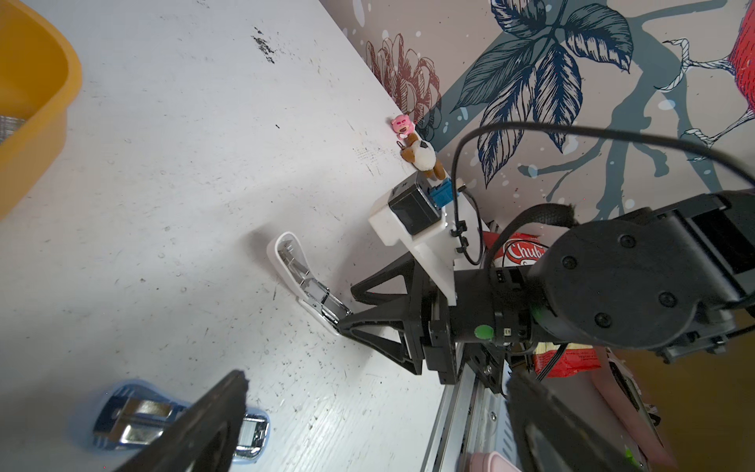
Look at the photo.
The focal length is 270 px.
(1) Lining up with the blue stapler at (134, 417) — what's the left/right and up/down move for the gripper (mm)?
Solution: left by 118 mm, down by 48 mm
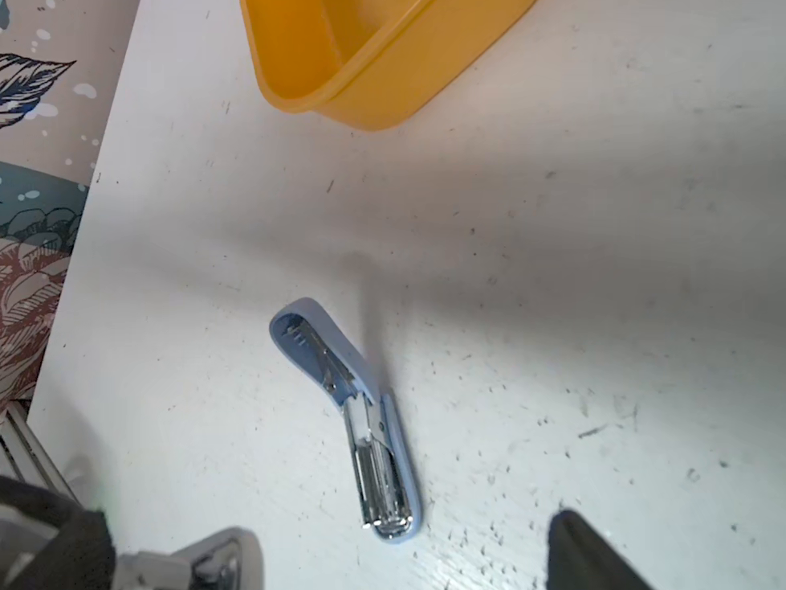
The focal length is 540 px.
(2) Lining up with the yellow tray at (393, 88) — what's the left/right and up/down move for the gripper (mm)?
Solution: right by 34 mm, up by 26 mm
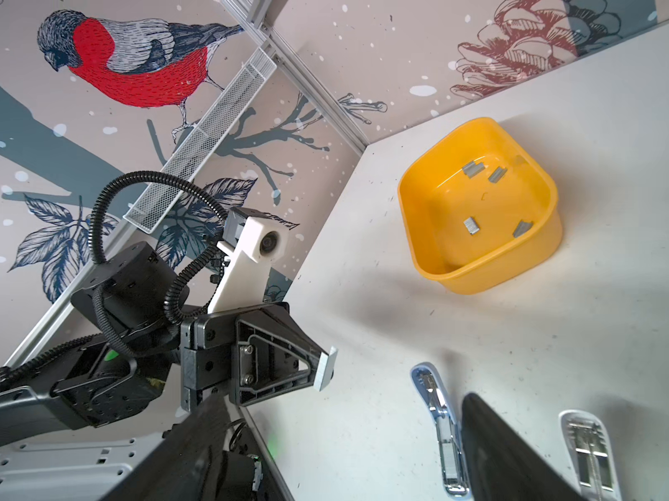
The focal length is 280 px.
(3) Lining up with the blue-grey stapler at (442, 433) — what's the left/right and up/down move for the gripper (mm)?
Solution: right by 99 mm, down by 190 mm
